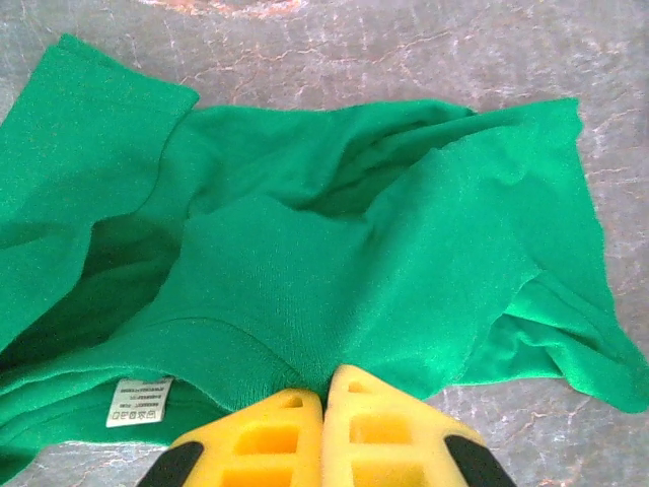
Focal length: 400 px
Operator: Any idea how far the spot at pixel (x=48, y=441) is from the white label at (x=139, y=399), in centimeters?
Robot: Approx. 5.6 cm.
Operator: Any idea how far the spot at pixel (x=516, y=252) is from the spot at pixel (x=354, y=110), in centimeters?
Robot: Approx. 16.0 cm.
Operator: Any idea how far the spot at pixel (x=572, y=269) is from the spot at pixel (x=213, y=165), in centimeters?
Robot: Approx. 30.2 cm.
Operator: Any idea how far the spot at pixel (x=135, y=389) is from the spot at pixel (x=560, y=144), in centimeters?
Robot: Approx. 35.3 cm.
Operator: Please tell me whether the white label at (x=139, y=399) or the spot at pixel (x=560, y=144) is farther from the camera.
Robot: The spot at pixel (x=560, y=144).
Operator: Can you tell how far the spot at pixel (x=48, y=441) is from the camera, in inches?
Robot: Approx. 7.7 in.
